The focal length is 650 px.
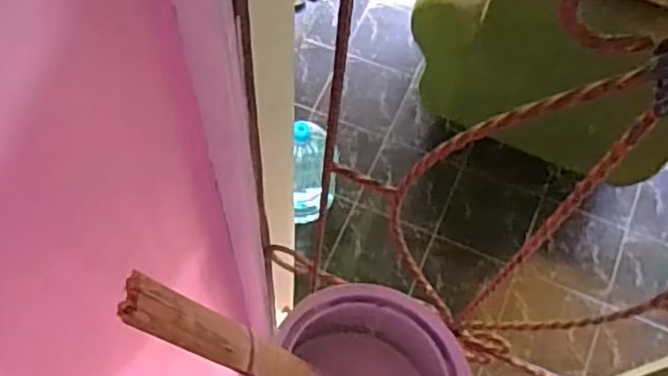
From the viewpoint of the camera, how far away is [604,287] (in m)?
2.32

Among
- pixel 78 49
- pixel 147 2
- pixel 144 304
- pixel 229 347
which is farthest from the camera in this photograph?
pixel 147 2

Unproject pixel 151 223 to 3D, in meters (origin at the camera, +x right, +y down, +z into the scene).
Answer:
(-0.199, 0.039, 0.697)

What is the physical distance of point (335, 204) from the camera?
2.30 meters

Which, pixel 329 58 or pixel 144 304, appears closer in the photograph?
pixel 144 304

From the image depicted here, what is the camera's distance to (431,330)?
1.186 ft

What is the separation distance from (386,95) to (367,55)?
0.616 feet

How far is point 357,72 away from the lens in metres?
2.63

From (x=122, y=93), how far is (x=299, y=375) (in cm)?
29.4

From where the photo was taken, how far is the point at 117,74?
49.5cm

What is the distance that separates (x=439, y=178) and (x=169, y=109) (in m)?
1.85

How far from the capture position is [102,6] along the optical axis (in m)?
0.44

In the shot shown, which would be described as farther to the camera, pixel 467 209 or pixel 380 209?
pixel 380 209

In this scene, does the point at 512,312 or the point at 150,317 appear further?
the point at 512,312

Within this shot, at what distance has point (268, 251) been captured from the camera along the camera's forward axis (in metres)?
1.02

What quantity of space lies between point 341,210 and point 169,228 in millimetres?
1586

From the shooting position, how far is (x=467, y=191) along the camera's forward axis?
7.695 feet

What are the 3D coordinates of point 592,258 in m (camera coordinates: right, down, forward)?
(0.873, 0.243, 2.332)

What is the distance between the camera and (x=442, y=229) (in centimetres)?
237.1

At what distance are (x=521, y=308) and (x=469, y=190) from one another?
0.44 meters

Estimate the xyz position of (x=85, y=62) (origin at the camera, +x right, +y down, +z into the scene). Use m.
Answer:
(-0.177, -0.090, 0.452)

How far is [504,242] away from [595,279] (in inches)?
13.76

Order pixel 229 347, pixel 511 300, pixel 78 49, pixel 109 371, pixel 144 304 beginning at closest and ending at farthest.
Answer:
pixel 144 304, pixel 229 347, pixel 78 49, pixel 109 371, pixel 511 300
